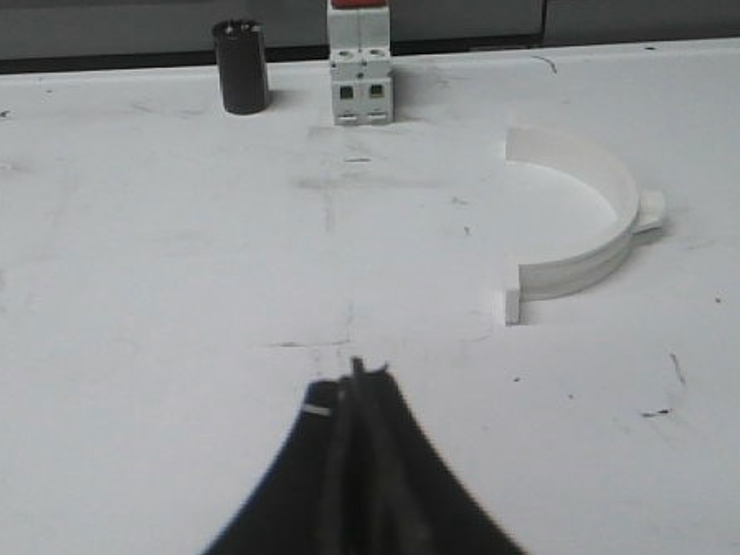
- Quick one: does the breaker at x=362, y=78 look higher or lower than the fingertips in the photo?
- Higher
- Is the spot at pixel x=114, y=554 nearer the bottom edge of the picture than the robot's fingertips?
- Yes
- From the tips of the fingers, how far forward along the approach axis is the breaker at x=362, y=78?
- Approximately 14.5 in
